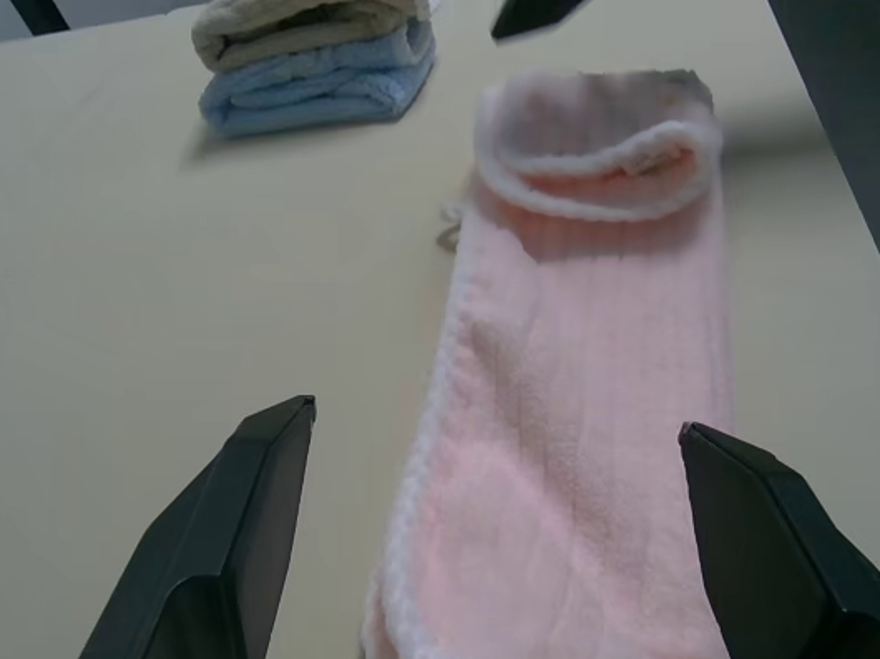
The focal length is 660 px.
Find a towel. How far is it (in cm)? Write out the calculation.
Position in the image: (238, 30)
Edge pixels: (191, 34), (386, 34)
Size in pixels = 386 - 191 = 195 px
Real size ~ 12.7 cm
Depth = focal length * real size / size in pixels = 660 * 12.7 / 195 = 43.0 cm
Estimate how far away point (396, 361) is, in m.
0.289
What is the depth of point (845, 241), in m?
0.286
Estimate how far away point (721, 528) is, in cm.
10.8
